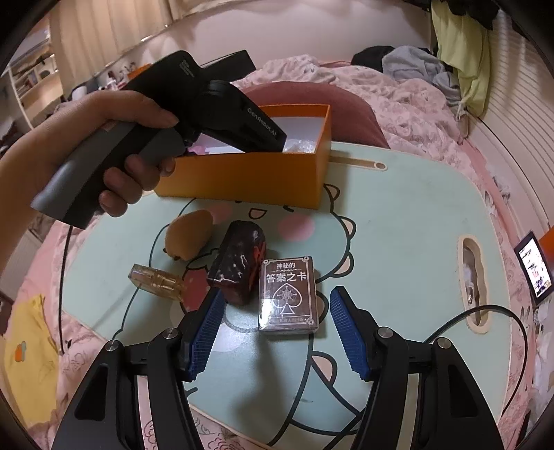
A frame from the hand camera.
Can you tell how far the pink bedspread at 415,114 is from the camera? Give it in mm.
Somewhere near 413 millimetres.
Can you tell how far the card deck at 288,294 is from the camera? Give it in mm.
Somewhere near 142 millimetres.
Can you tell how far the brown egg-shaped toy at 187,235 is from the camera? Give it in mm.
Somewhere near 181 millimetres.
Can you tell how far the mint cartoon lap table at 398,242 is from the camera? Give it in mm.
Somewhere near 173 millimetres.
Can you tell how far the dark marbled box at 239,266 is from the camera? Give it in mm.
Somewhere near 142 millimetres.
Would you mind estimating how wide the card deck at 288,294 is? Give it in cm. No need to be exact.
Best guess: 4 centimetres.
